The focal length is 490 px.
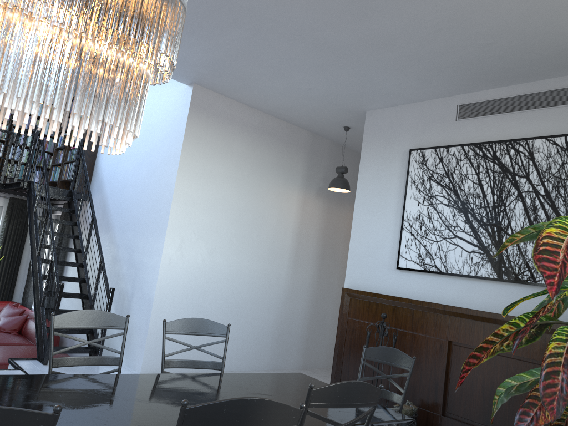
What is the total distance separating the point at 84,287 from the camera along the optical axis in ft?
20.2

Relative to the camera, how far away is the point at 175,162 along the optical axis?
570 centimetres

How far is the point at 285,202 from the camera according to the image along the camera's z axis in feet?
22.1

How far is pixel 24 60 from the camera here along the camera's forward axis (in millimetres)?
1702

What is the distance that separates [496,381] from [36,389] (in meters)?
3.61

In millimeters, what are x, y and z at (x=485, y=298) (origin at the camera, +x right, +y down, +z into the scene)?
(1779, 932, 4348)

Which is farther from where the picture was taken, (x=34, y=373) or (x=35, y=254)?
(x=35, y=254)

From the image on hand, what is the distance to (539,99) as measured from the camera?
14.9 ft

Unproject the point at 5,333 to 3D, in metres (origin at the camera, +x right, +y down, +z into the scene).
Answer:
(-3.92, 1.98, 6.93)

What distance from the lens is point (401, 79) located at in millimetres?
4814

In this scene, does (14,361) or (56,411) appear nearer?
(56,411)

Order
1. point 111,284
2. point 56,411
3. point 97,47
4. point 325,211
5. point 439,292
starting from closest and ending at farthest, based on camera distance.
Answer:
1. point 56,411
2. point 97,47
3. point 439,292
4. point 111,284
5. point 325,211

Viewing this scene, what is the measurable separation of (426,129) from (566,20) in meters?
1.89

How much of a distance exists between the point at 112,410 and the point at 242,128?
15.3 feet

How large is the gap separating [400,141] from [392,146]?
0.11m

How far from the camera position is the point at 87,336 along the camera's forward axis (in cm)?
576

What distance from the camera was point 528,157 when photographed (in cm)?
430

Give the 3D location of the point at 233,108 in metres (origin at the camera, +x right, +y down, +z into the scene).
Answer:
(-0.63, -1.06, 6.16)

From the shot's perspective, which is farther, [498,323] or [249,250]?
[249,250]

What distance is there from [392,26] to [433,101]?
155cm

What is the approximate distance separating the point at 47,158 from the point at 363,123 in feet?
19.0

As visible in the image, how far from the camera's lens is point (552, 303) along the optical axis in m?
2.58

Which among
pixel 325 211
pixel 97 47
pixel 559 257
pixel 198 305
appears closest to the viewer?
pixel 97 47
